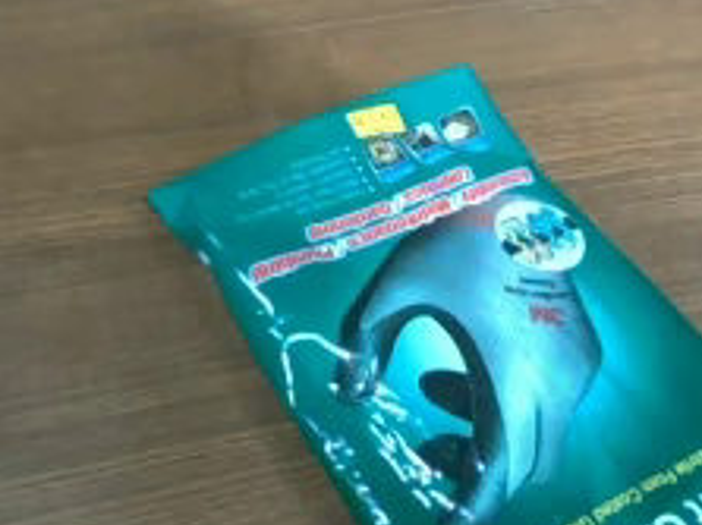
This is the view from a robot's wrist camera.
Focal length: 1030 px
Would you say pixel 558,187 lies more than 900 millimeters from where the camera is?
No.
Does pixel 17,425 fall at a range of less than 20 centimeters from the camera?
No.
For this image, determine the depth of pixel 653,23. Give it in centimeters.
46.0 centimeters.
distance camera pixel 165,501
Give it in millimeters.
303 millimeters.
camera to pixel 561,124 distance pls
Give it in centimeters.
41.4 centimeters.
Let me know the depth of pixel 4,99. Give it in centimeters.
39.8 centimeters.
